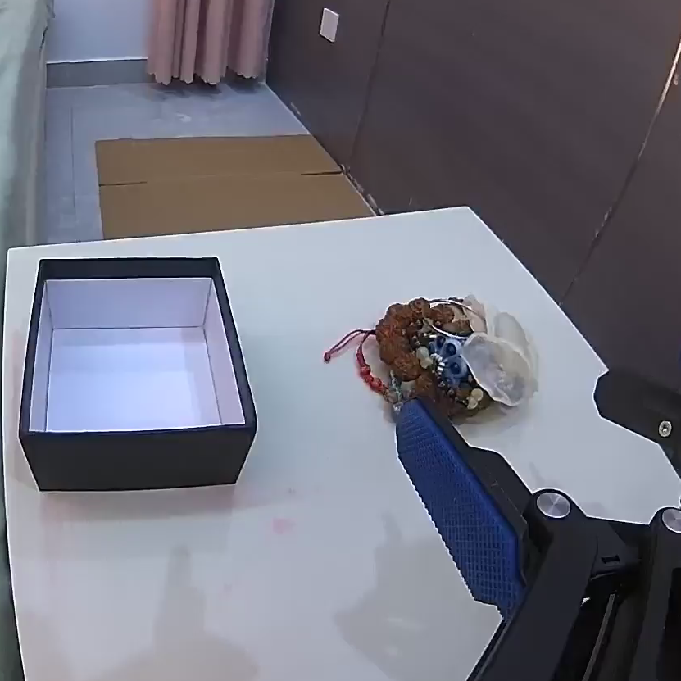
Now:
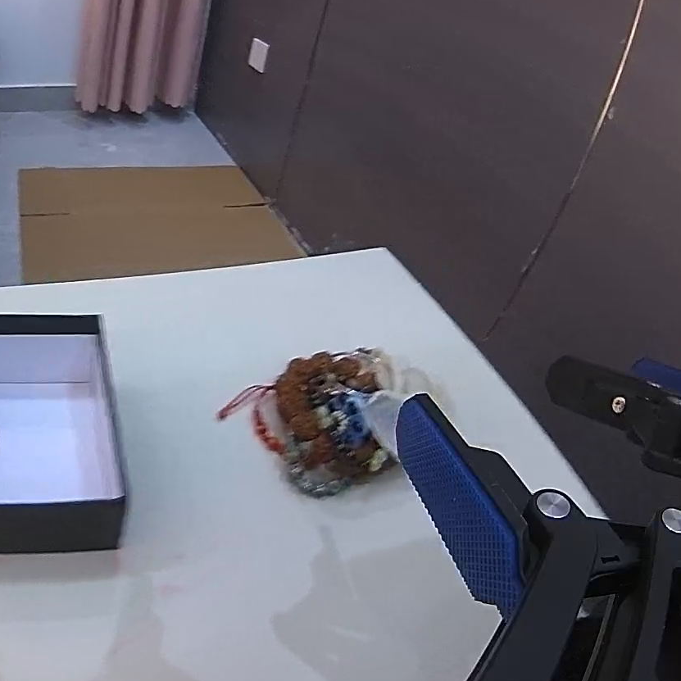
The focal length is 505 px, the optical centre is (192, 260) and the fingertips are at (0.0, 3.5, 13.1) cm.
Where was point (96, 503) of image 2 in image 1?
[229, 426]
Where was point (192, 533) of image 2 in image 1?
[302, 468]
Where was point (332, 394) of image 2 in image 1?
[430, 337]
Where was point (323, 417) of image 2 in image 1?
[423, 357]
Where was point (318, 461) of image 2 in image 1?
[419, 399]
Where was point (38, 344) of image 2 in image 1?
[155, 287]
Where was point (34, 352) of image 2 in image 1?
[151, 296]
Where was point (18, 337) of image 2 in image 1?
[135, 280]
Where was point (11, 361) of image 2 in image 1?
[127, 305]
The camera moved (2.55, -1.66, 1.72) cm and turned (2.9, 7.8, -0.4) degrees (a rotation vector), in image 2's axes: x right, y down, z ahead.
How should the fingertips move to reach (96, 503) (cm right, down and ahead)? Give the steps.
In image 1: (229, 426)
Lens distortion: too large to triangulate
Estimated depth ≈ 18.9 cm
Right of the camera ≈ -4.0 cm
Down from the camera ≈ 10.0 cm
Offset = (right, down, depth) − fingertips = (-4.0, 10.0, 18.9) − (0.0, 3.5, 13.1) = (-4.0, 6.5, 5.8) cm
Between the fingers? no
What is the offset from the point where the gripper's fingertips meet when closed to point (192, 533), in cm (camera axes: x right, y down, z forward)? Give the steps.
In image 1: (302, 468)
Lens distortion: too large to triangulate
Estimated depth ≈ 24.2 cm
Right of the camera ≈ 0.0 cm
Down from the camera ≈ 14.6 cm
Offset = (right, down, depth) − fingertips = (0.0, 14.6, 24.2) − (0.0, 3.5, 13.1) = (0.0, 11.1, 11.1) cm
Between the fingers? no
